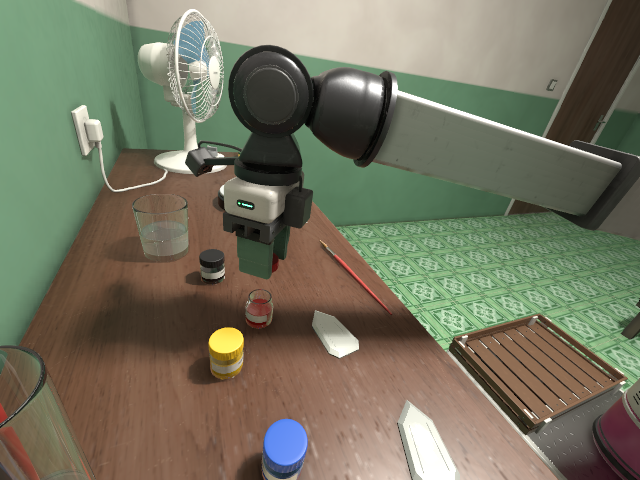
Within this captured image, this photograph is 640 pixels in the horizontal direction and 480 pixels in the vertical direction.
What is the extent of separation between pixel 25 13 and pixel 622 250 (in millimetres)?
4100

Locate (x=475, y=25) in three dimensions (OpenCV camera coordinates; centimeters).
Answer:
(105.4, -145.4, 203.4)

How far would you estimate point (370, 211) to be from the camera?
251.3 centimetres

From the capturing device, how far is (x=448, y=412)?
0.34 meters

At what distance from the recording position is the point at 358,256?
23.65 inches

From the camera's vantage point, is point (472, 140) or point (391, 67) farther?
point (391, 67)

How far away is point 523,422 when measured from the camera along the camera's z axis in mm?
887

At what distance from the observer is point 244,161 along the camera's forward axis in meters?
0.28

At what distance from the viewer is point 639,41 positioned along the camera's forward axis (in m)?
2.70

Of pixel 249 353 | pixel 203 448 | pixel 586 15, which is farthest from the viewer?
pixel 586 15

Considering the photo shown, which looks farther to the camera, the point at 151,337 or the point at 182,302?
the point at 182,302

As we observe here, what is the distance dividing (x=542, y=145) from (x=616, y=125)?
4.26 m

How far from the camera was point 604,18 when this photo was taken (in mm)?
2421

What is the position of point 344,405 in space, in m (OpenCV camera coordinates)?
(0.027, 0.180, 0.327)

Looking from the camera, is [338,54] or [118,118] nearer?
[118,118]

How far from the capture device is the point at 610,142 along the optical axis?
10.839 feet

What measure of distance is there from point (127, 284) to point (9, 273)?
127 mm

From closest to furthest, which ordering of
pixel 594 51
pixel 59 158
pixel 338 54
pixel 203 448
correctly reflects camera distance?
pixel 203 448 → pixel 59 158 → pixel 338 54 → pixel 594 51

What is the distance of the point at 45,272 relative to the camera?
0.42 m

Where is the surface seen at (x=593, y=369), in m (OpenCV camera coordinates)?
(1.020, 0.483, 1.119)

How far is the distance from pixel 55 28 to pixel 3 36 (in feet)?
0.72

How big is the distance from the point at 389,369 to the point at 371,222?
2254 mm

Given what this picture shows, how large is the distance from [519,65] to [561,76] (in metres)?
0.55
